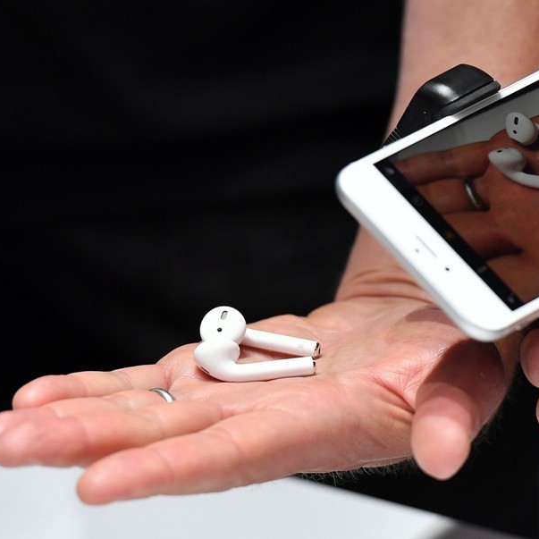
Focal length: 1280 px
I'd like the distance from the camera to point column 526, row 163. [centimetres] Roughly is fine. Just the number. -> 42
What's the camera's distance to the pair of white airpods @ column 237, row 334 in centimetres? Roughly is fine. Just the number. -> 43
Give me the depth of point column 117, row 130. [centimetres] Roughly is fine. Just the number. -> 55
